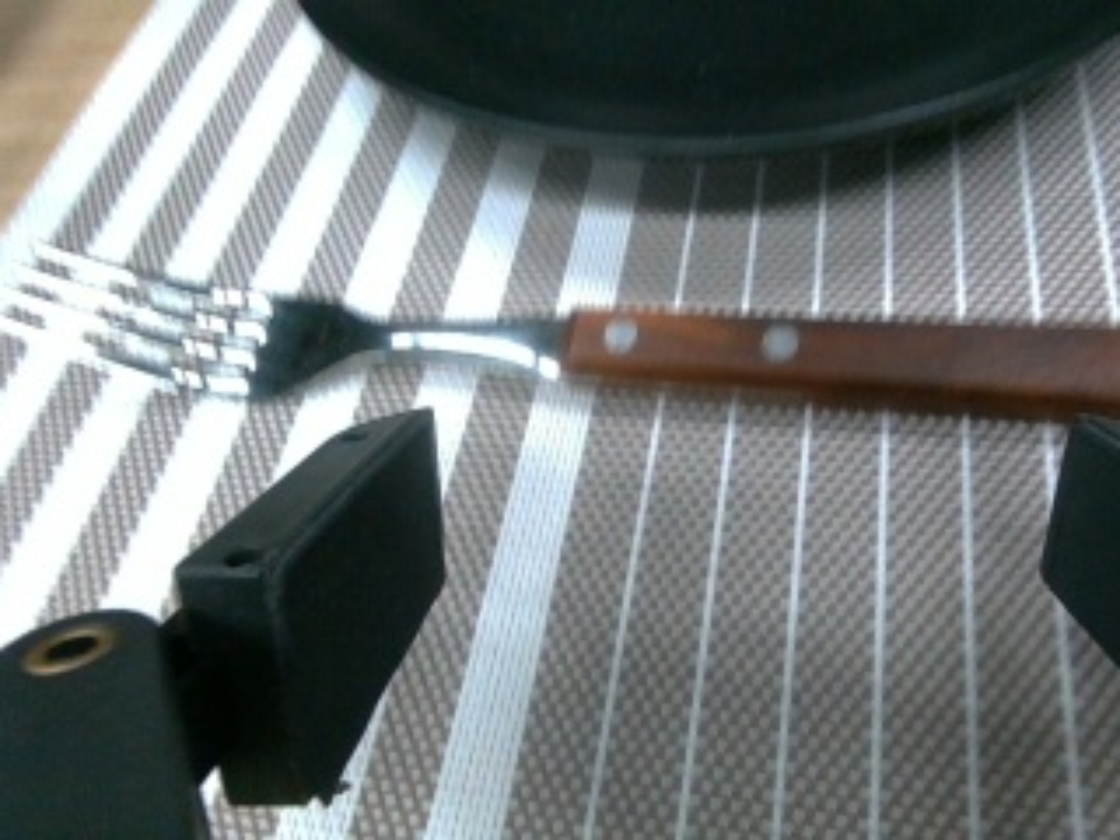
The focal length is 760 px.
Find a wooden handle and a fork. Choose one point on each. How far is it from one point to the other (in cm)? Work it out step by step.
Wooden handle: pixel (953, 369), depth: about 11.8 cm
Fork: pixel (239, 341), depth: about 15.2 cm
Gap in the image plane: about 13.1 cm
Depth gap = 15.2 - 11.8 = 3.4 cm
Total distance = sqrt(gap in the image plane^2 + depth gap^2) = sqrt(13.1^2 + 3.4^2) = 13.5 cm
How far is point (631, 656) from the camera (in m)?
0.12
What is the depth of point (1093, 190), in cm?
14.2
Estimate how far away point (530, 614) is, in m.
0.12
